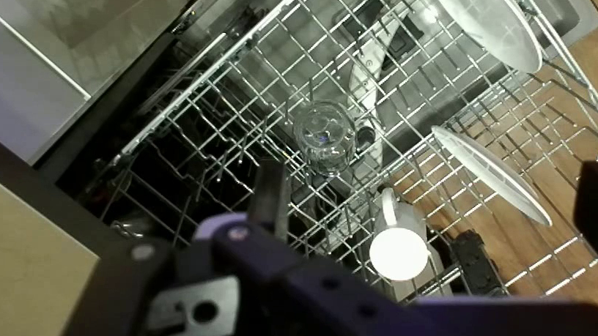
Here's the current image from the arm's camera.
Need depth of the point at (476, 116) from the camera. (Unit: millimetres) 811 mm.
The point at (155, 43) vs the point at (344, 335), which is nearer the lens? The point at (344, 335).
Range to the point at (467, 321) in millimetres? 93 mm.
